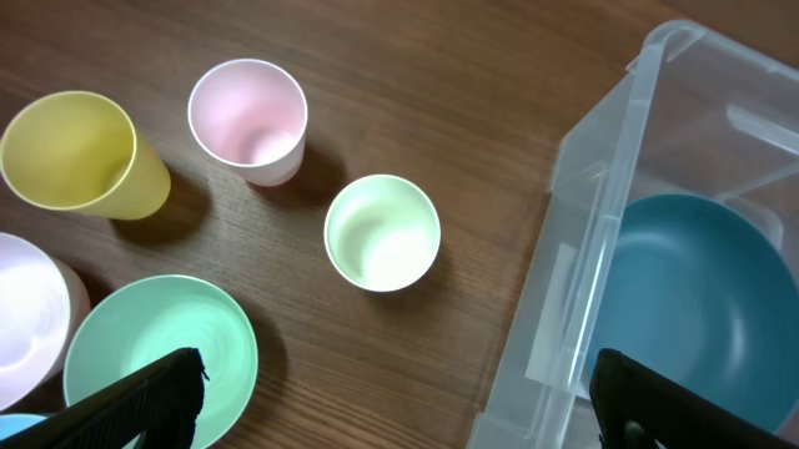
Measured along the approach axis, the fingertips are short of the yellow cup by twenty-two centimetres.
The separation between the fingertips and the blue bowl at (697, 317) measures thirty-eight centimetres.
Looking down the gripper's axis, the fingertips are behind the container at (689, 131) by twenty-six centimetres.
